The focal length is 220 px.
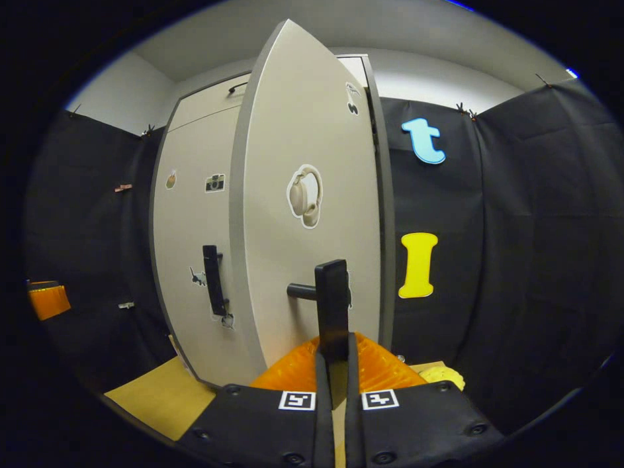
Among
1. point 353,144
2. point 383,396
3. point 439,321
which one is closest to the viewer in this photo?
point 383,396

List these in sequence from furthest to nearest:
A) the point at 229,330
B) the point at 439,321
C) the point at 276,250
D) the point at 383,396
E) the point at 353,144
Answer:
the point at 439,321
the point at 229,330
the point at 353,144
the point at 276,250
the point at 383,396

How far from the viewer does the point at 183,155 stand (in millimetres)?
393

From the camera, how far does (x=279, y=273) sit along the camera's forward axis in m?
0.130

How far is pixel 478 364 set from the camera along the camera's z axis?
0.622 m

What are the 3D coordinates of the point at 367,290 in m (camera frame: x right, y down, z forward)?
(0.071, 0.083, 0.257)

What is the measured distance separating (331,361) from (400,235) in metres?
0.769

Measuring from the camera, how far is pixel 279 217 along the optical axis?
0.439ft

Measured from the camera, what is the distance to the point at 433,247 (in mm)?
782

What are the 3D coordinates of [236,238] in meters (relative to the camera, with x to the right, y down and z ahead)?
(-0.043, 0.003, 0.114)

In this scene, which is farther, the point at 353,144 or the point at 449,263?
the point at 449,263

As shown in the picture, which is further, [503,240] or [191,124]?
[503,240]

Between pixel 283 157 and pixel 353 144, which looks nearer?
pixel 283 157

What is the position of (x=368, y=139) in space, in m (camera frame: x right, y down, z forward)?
(0.082, -0.165, 0.287)

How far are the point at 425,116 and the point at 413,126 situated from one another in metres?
0.146

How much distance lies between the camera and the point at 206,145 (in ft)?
1.248

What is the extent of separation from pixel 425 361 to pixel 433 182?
1.034 meters

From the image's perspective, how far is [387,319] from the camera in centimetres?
30.3

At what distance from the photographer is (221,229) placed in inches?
14.40

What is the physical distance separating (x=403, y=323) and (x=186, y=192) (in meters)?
0.976

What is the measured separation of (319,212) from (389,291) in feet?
0.695

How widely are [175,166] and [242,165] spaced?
41.9 centimetres

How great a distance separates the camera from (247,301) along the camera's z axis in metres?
0.112
